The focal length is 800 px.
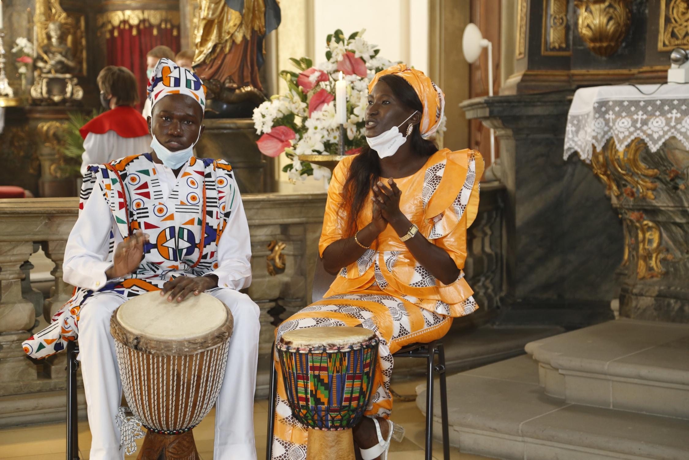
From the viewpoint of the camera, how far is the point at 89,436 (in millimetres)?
3871

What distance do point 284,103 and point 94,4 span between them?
38.6ft

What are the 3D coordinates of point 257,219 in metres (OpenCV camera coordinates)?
(-0.49, -0.06, 4.49)

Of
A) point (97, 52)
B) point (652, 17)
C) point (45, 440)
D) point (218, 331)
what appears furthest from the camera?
point (97, 52)

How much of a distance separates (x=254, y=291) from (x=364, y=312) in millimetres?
1698

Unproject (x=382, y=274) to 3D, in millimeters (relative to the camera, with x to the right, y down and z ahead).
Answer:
(150, 174, 3166)

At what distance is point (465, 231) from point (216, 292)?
3.28 feet

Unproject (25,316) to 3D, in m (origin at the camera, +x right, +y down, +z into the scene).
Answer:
(-1.63, 0.44, 4.11)

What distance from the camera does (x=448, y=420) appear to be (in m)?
3.81

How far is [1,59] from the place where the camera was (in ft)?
43.9

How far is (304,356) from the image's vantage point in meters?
2.59

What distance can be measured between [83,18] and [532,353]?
41.7 ft

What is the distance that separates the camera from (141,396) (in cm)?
262

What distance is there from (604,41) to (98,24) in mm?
11757

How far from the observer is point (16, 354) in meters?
4.13

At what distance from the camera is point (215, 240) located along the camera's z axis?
10.3 ft

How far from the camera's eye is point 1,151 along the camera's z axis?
1362 centimetres

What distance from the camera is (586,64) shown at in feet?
18.4

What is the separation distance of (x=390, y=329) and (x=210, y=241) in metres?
0.79

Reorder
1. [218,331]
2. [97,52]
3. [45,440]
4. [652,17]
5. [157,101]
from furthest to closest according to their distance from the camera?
[97,52]
[652,17]
[45,440]
[157,101]
[218,331]

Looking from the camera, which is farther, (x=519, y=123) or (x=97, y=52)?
(x=97, y=52)

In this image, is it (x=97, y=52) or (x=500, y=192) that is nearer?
(x=500, y=192)

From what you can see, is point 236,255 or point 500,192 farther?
point 500,192
